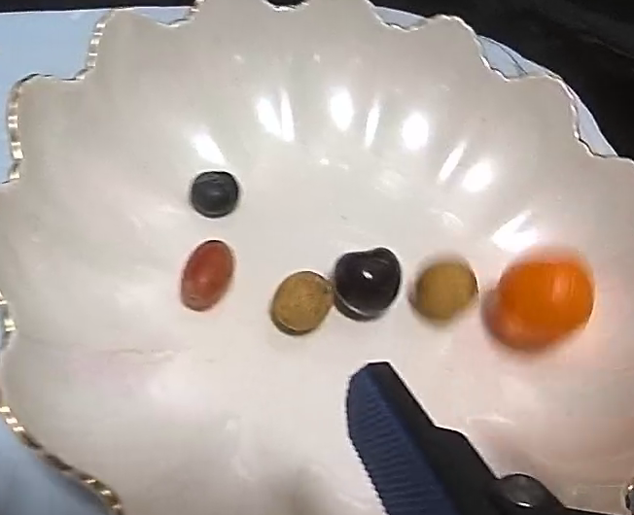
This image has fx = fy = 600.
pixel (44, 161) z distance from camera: 20.0 cm.
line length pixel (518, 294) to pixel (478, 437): 5.9 cm.
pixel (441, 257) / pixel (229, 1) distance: 15.4 cm.
